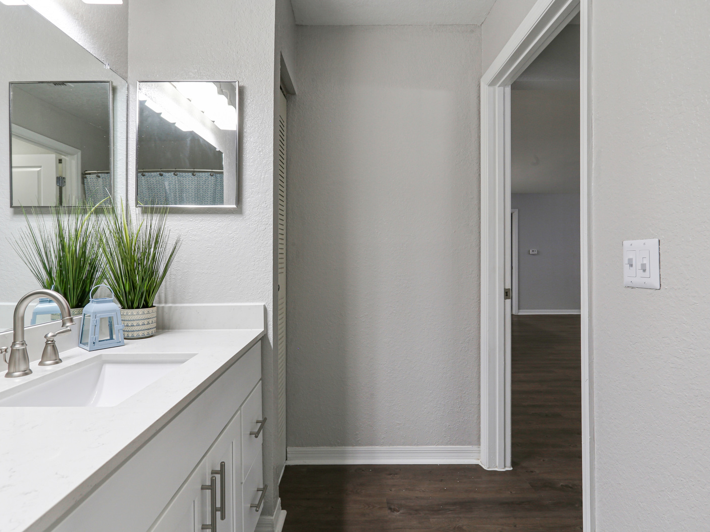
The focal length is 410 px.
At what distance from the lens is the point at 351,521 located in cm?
172

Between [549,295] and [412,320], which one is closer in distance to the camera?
[412,320]

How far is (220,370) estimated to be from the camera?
110 cm

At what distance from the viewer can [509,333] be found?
2.12 meters

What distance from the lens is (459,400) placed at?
2.22 metres

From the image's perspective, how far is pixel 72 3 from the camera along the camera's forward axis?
4.45 ft

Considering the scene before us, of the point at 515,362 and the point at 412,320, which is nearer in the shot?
the point at 412,320

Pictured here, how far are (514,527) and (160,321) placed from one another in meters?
1.68

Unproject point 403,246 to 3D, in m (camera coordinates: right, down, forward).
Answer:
(0.26, -0.11, 2.21)

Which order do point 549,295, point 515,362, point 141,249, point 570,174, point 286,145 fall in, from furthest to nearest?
point 549,295 > point 570,174 > point 515,362 > point 286,145 > point 141,249

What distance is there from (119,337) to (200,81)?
3.38 ft

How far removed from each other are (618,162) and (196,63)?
60.4 inches

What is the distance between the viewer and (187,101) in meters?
1.61

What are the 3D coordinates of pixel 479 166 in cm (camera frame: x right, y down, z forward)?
(67, -54, 220)

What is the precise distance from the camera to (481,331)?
7.18 feet

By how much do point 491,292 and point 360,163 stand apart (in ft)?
3.20

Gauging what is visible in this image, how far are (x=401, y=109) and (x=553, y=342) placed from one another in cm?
442

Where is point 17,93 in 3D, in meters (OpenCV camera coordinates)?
(-0.93, -0.48, 1.11)

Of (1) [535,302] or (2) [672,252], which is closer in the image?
(2) [672,252]

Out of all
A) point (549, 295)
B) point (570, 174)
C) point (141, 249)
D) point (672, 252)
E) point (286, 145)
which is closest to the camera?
point (672, 252)

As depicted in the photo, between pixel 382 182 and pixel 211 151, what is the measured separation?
3.06 feet

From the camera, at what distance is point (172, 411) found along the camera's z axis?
794 millimetres

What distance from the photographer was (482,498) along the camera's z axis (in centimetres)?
189
